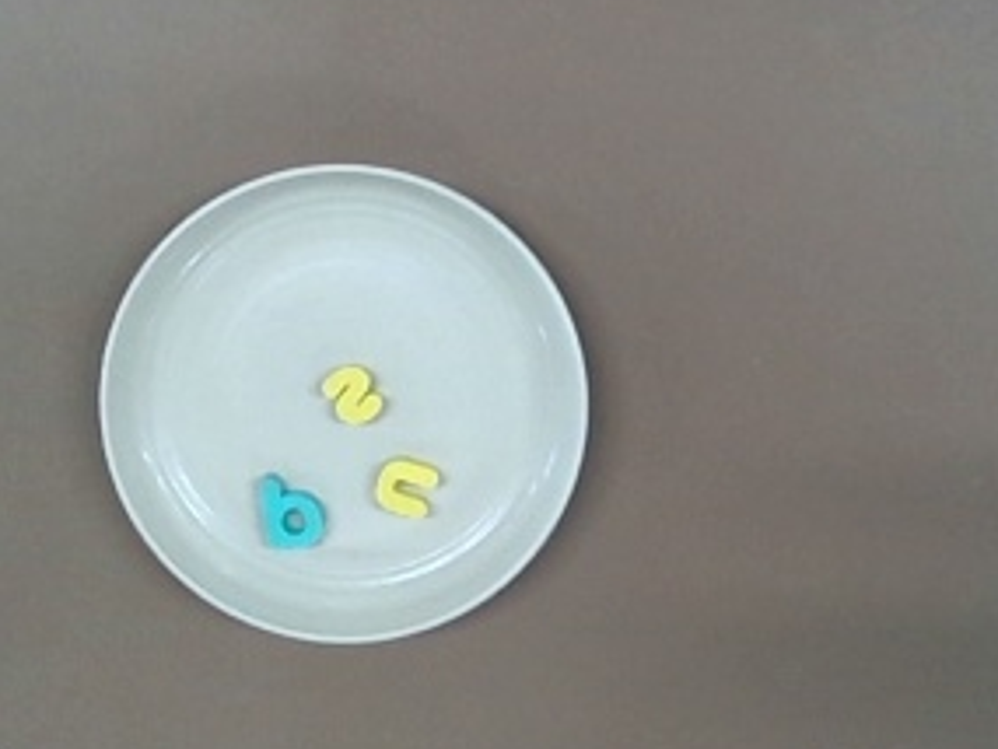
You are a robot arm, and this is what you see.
Query: For a 340 millimetres opening, is the plate located at x=341, y=397 narrow enough? True or false?
Result: True
Query: How far off is the plate located at x=341, y=397 from whoever took this picture? Roughly is fine. Say it as you would aloud.
Result: Five hundred sixty-nine millimetres
